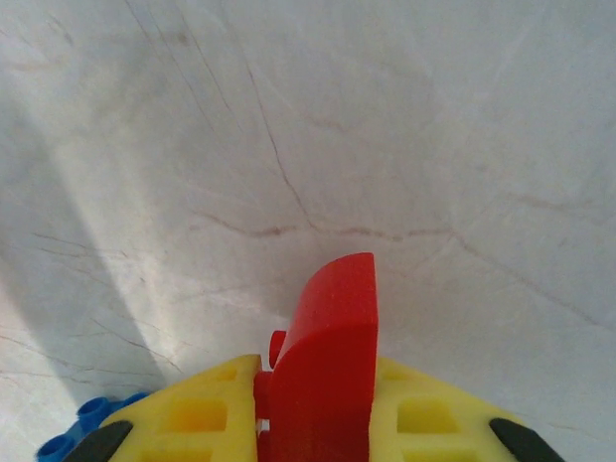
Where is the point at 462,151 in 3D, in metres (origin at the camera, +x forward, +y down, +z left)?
(0.095, -0.019, -0.037)

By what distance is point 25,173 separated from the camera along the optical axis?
0.370 ft

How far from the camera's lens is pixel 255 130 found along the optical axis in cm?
10.0

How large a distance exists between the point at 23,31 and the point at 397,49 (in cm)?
9.7

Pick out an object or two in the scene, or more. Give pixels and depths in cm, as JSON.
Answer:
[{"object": "red lego", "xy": [328, 320], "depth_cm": 6.6}]

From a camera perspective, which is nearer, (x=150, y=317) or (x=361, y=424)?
(x=361, y=424)

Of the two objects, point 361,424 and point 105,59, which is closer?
point 361,424

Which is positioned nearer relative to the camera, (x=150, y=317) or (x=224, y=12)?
(x=224, y=12)

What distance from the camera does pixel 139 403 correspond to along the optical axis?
6.8 centimetres

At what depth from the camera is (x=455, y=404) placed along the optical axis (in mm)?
67

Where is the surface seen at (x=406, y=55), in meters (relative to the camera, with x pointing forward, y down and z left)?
(0.091, -0.041, -0.023)

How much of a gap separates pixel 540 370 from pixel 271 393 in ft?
0.264

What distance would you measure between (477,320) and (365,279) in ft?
0.140

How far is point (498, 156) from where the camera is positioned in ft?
0.308

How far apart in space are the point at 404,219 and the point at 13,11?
0.115m

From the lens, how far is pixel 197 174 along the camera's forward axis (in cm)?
10.6

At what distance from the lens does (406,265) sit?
0.343ft

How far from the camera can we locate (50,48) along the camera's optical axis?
0.334 feet
